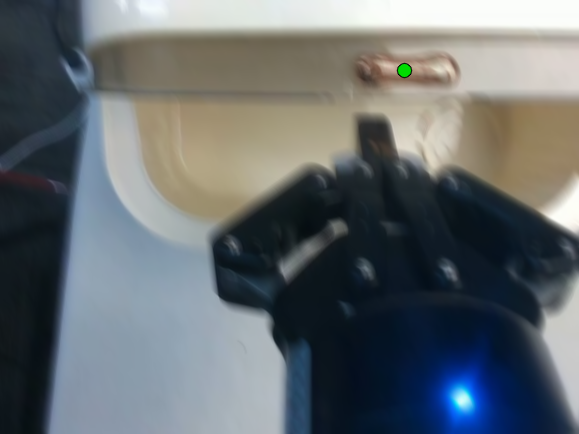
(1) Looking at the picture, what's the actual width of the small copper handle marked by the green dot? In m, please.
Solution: 0.012 m
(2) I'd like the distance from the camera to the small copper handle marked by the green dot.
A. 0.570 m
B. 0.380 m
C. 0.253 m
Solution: C.
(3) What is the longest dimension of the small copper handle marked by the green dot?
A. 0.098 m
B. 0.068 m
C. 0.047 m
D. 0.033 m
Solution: C.
